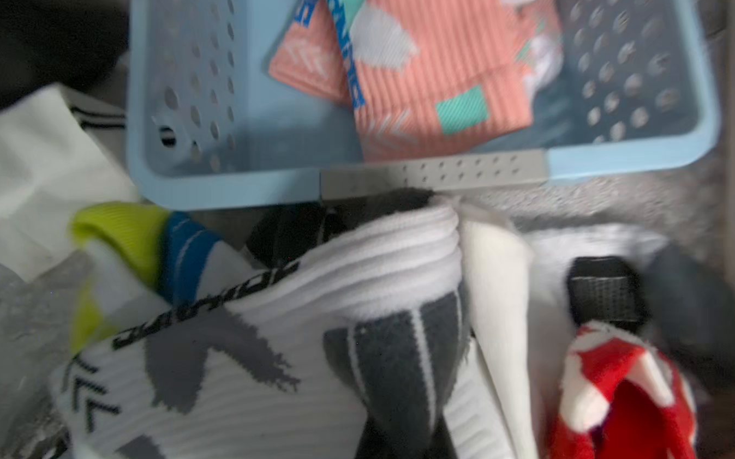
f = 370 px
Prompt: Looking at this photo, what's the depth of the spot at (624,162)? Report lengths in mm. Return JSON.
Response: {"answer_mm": 117}

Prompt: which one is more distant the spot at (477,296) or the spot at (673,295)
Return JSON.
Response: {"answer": "spot at (673,295)"}

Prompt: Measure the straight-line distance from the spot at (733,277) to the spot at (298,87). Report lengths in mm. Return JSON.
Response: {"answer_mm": 260}

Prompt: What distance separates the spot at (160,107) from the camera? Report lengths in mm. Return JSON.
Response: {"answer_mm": 142}

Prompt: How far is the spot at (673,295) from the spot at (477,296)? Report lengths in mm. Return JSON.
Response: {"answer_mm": 139}

